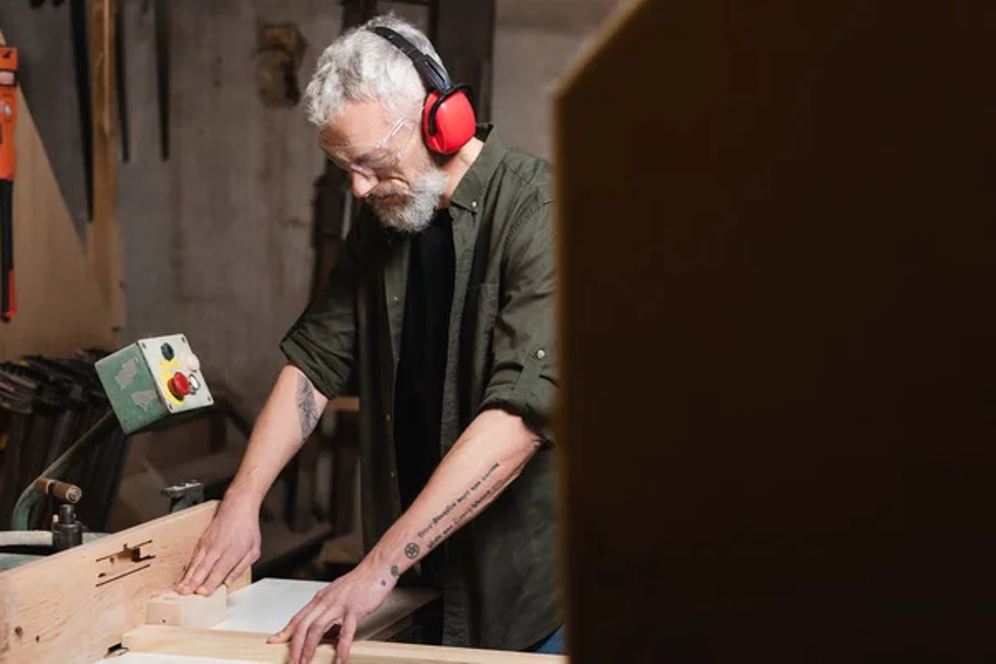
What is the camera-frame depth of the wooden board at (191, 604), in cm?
156.8
